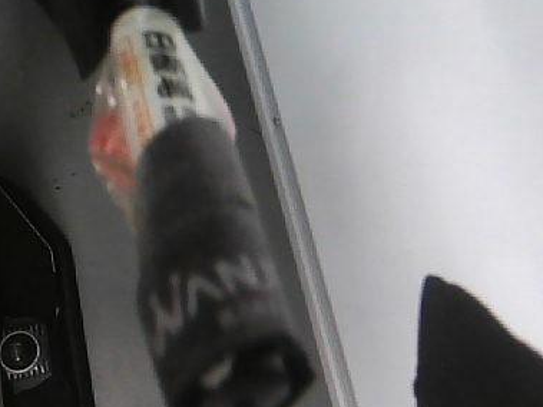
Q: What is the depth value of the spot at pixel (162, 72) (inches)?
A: 4.9 in
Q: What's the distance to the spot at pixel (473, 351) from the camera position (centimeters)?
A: 9.8 cm
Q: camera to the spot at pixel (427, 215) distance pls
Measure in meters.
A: 0.365 m
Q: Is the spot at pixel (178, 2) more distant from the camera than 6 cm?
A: yes
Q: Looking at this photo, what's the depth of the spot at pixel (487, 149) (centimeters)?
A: 33.9 cm
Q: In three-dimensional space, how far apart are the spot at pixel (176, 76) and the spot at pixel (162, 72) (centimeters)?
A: 0.3 cm
